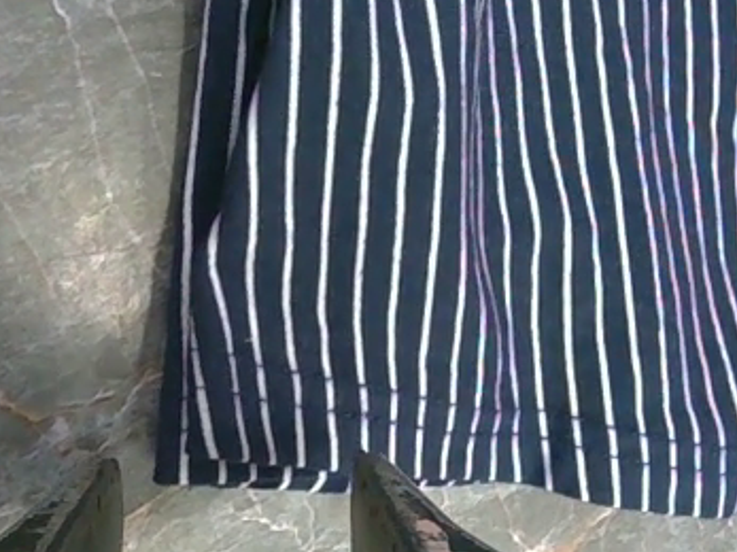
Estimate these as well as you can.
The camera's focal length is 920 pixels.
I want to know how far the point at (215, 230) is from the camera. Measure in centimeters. 14.9
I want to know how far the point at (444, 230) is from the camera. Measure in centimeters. 17.1
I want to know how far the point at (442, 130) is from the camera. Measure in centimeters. 16.8
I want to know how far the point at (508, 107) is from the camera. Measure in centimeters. 17.9
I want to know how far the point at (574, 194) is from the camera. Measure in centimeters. 18.9
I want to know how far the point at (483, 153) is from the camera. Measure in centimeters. 17.6
